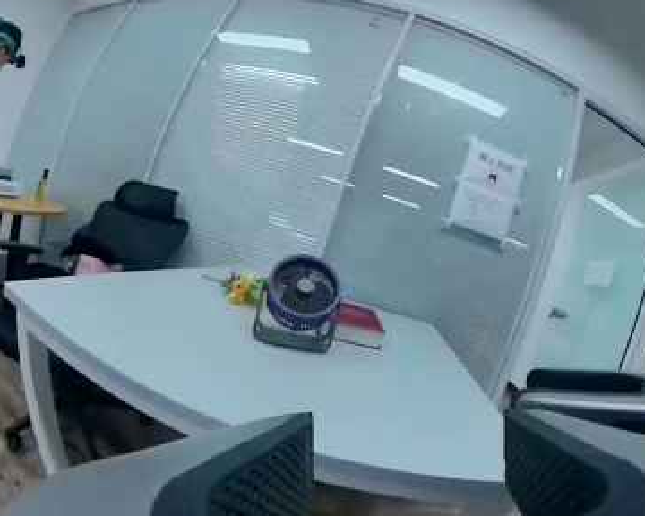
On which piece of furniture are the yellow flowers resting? The white table
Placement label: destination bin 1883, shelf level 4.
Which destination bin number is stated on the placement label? Bin 1883
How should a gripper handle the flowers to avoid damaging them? Grip the stems gently
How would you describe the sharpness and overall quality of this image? The image is somewhat soft and low in resolution, with visible wide-angle distortion.
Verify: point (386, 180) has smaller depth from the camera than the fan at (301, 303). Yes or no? no
